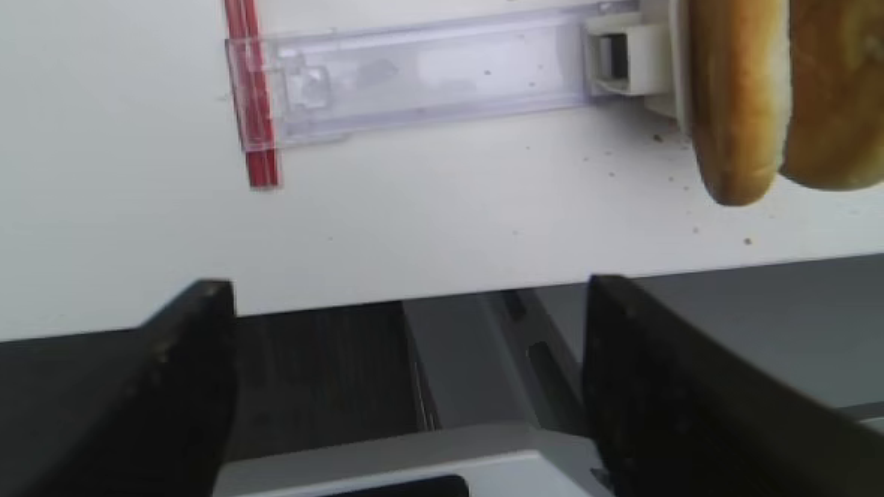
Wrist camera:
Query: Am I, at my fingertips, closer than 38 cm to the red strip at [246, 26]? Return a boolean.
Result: True
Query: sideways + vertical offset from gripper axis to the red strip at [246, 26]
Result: 5.4 cm left / 2.1 cm up
